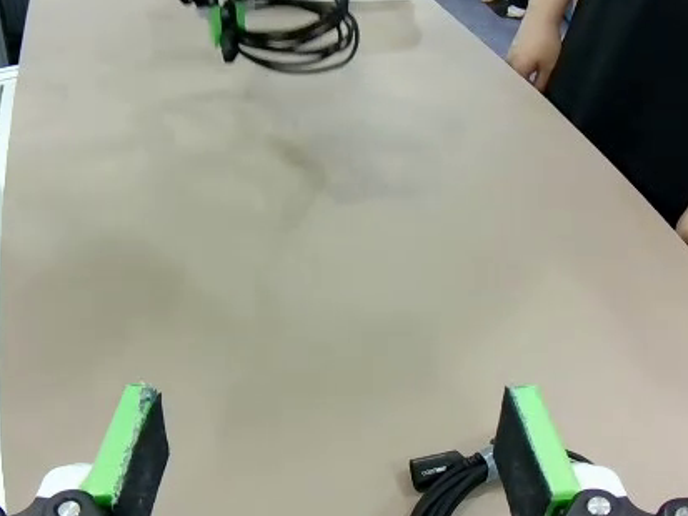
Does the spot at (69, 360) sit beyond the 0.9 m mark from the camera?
No.
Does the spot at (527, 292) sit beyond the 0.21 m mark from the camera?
Yes.
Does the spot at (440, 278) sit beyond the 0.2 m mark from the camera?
Yes.
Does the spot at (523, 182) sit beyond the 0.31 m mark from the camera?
Yes.
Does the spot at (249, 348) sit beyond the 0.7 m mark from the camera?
No.
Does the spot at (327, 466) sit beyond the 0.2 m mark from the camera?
Yes.
